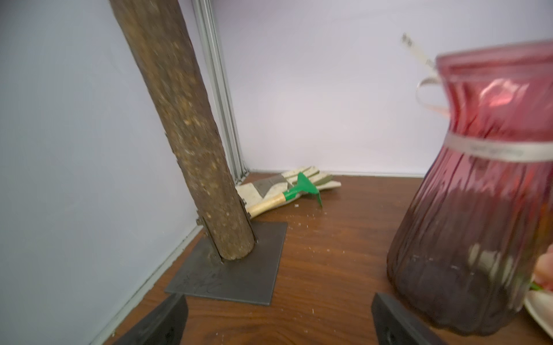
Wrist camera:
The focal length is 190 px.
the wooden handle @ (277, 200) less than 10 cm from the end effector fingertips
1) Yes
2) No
2
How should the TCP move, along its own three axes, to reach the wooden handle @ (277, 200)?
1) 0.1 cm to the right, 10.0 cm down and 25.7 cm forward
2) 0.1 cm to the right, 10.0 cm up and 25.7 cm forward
1
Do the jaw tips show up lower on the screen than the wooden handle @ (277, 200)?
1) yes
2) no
1
